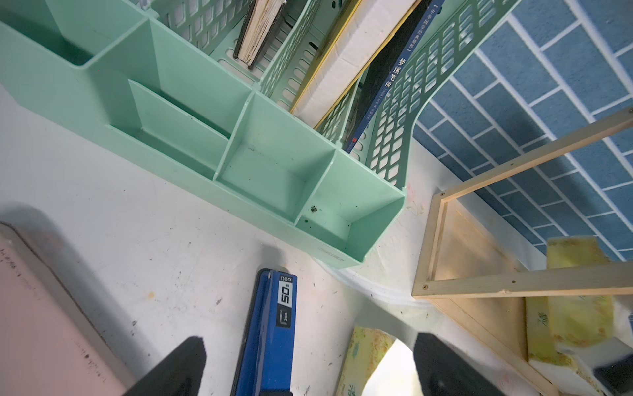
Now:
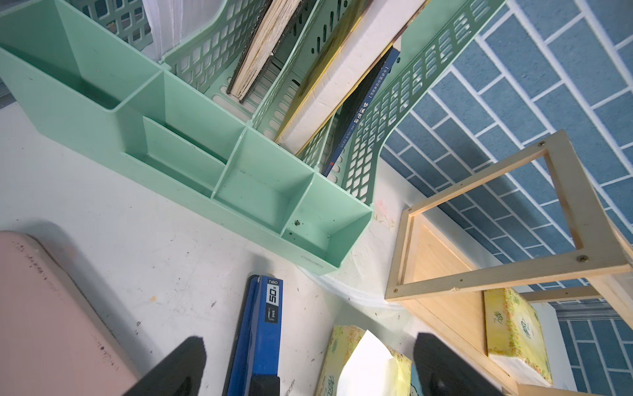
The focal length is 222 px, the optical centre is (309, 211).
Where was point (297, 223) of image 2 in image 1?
[313, 209]
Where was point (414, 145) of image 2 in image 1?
[450, 118]
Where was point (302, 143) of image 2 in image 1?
[320, 116]
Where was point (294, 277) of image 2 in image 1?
[310, 271]
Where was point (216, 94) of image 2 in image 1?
[221, 59]
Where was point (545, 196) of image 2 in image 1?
[611, 178]
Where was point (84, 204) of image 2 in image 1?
[71, 186]
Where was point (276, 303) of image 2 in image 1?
[289, 303]
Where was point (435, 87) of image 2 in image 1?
[483, 44]
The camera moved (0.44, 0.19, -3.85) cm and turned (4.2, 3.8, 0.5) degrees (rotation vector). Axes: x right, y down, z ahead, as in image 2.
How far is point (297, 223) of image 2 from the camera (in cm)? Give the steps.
Same point in image 1: (313, 209)
Lens distortion: small
Without the rotation = (313, 209) rotated by (-4.2, -3.8, -0.5) degrees = (298, 225)
Parallax in y = 225 - 223 = 2 px, too small to triangulate
Depth by eye ≈ 30.5 cm
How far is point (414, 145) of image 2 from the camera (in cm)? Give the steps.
Same point in image 1: (450, 118)
Lens distortion: small
Without the rotation = (450, 118) rotated by (-4.2, -3.8, -0.5) degrees = (426, 139)
Parallax in x = 426 - 414 = 12 px
Pixels from centre = 426 - 309 = 117 px
Depth = (focal length * move right - pixels from centre * move ahead) / parallax = (222 * 0.44 - 117 * (-3.85)) / 12 = (97.68 - (-450.45)) / 12 = 548.13 / 12 = 45.7 cm
